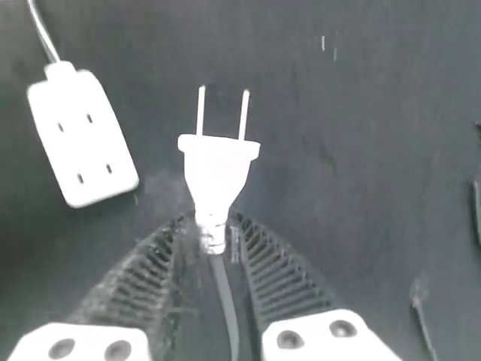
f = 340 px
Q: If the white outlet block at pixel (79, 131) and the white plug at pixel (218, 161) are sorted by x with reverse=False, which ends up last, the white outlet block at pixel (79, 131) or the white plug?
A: the white plug
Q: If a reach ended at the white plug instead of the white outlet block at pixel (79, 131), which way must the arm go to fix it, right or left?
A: left
